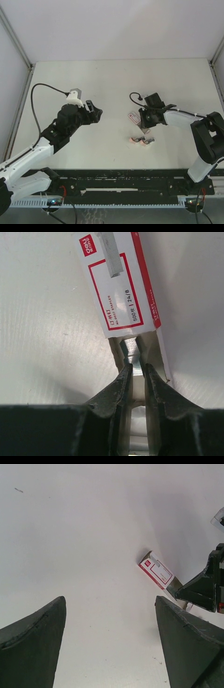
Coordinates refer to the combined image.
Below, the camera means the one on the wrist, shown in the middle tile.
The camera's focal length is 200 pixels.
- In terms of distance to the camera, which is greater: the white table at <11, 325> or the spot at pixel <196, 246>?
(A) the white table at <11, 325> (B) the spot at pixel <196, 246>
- (A)
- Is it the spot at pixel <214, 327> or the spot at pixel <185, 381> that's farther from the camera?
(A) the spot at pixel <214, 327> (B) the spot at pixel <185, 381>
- (B)
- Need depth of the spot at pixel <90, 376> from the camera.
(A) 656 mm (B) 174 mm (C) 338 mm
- (B)
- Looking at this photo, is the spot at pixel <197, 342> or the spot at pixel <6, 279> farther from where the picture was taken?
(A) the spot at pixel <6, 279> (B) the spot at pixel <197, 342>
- (A)
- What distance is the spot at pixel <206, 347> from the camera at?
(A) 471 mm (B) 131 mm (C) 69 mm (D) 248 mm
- (B)
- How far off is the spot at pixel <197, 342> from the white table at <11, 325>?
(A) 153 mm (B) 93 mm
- (A)
